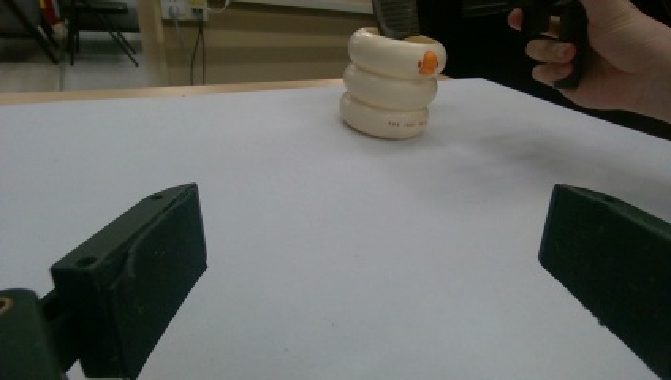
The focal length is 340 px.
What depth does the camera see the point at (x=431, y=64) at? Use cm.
I'd say 33 centimeters.
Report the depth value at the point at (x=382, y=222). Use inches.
Its depth is about 10 inches.
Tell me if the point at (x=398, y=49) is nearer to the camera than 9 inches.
no
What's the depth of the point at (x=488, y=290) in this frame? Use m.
Its depth is about 0.20 meters.
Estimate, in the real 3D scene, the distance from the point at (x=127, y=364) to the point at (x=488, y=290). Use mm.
That's roughly 194 millimeters.
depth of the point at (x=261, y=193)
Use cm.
About 26 centimeters.
